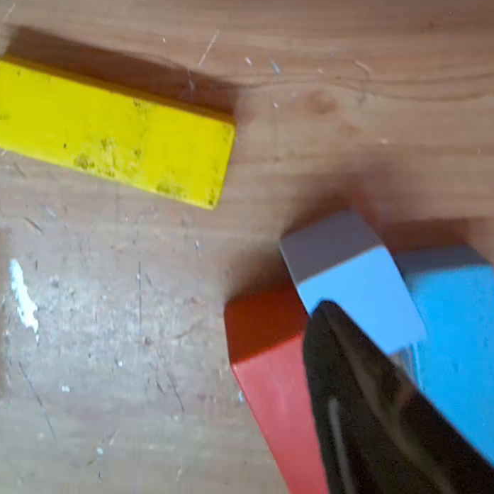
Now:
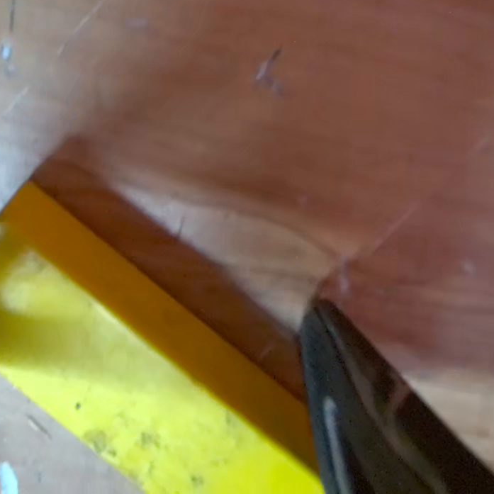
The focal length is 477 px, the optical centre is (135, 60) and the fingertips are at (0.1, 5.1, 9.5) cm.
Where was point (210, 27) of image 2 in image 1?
out of view
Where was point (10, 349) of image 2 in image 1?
[20, 132]
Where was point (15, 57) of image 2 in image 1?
out of view
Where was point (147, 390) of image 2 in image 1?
[93, 111]
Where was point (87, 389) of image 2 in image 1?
[65, 131]
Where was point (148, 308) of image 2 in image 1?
[84, 75]
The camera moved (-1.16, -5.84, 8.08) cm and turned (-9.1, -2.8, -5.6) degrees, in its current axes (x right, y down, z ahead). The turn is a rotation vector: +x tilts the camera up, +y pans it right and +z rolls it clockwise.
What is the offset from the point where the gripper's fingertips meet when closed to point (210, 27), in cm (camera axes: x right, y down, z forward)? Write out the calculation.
In image 1: out of view, so can't triangulate
Estimated depth ≈ 8.9 cm
Right of the camera = (x − centre x) × depth ÷ focal length = (210 − 135) × 8.9 ÷ 477 = 1.4 cm
Down from the camera = (y − centre y) × depth ÷ focal length = (27 − 60) × 8.9 ÷ 477 = -0.6 cm
From the fingertips = (right, down, depth) − fingertips = (1.4, -0.6, 8.9) − (0.1, 5.1, 9.5) = (1.3, -5.7, -0.6) cm
Is that point where the fingertips would close? no
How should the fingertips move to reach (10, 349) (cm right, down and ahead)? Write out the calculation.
In image 1: (20, 132)
Lens distortion: small
Without the rotation = (20, 132) rotated by (9.1, 2.8, 5.6) degrees = (43, 45)
Shift in y = 45 − 349 = -304 px
Pixels from centre = 45 − 60 = -15 px
Depth = (focal length × move down − pixels from centre × move ahead) ÷ shift = (477 × (-5.84) − (-15) × 8.08) ÷ (-304) = (-2785.68 − (-121.2)) ÷ (-304) = -2664.48 ÷ (-304) = 8.8 cm
Right of the camera ≈ -2.3 cm
Down from the camera ≈ 5.0 cm
From the fingertips = (right, down, depth) − fingertips = (-2.3, 5.0, 8.8) − (0.1, 5.1, 9.5) = (-2.4, -0.1, -0.7) cm
Is that point where the fingertips would close? maybe
